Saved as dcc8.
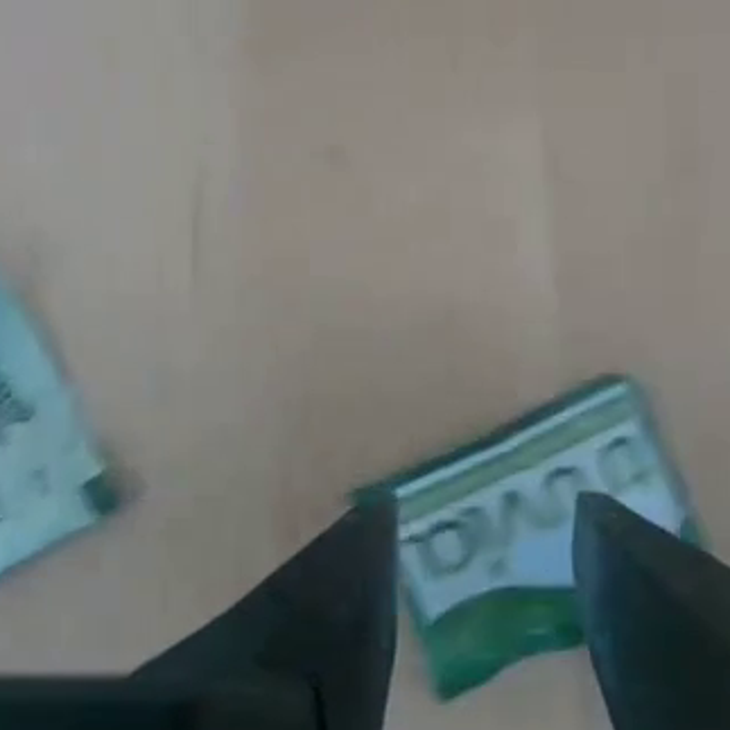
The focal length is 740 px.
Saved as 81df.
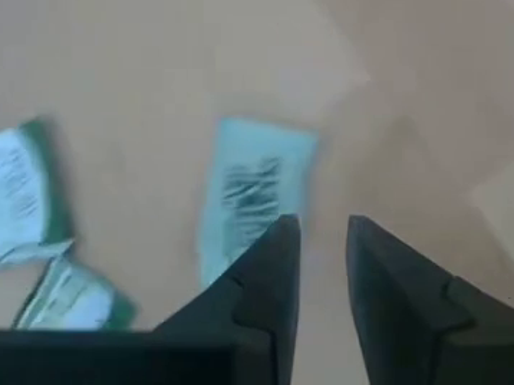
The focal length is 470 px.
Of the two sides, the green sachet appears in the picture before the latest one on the right.
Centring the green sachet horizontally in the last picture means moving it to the right.
